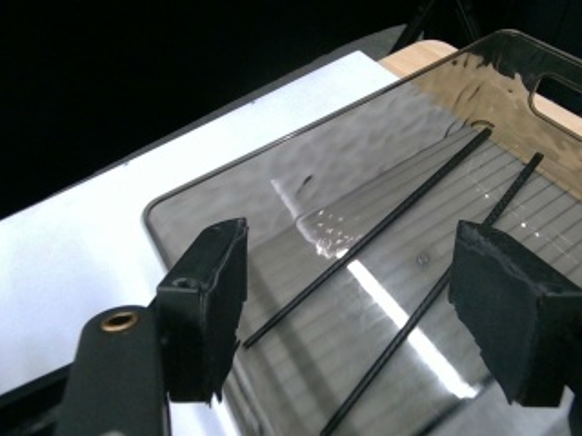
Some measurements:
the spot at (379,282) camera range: 24.2 cm.
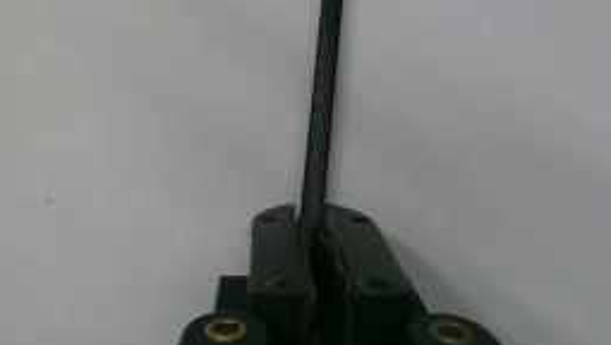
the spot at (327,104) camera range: 12.6 cm.
